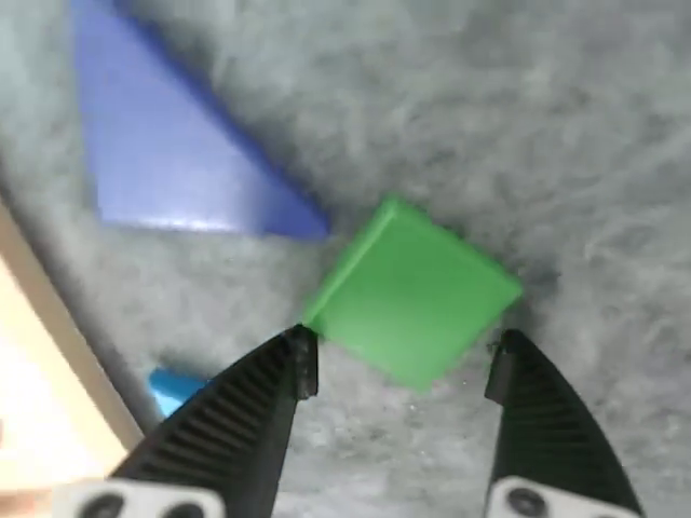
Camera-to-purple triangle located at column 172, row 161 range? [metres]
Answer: 0.094 m.
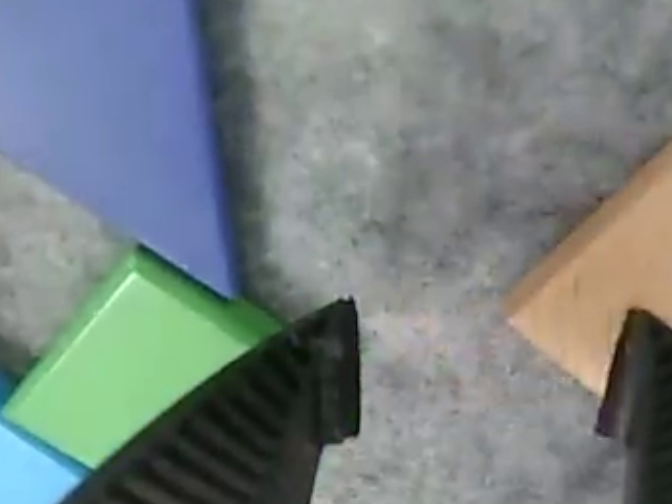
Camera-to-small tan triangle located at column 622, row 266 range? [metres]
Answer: 0.118 m.
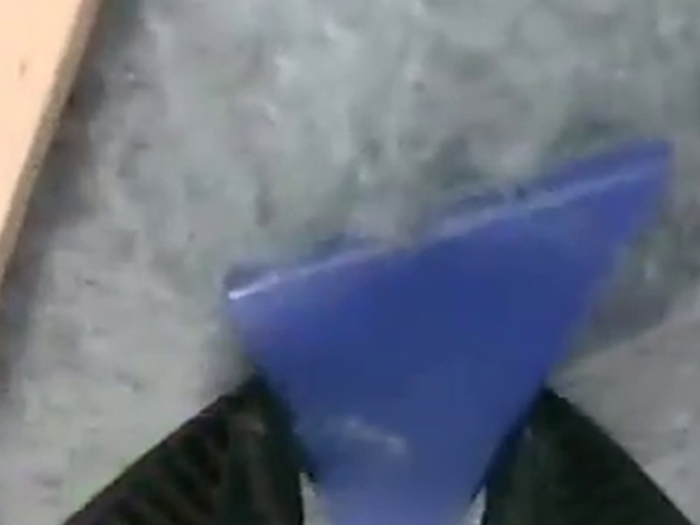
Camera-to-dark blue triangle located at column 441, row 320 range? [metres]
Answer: 0.109 m.
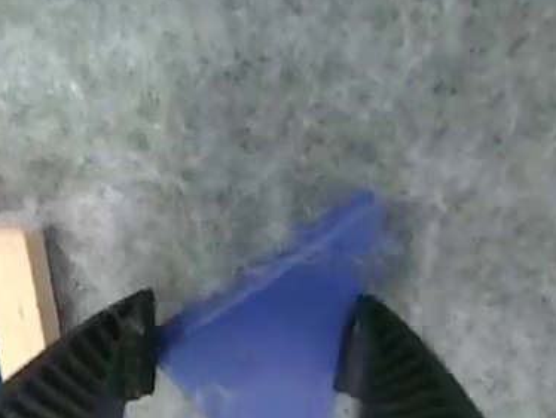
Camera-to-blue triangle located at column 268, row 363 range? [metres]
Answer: 0.119 m.
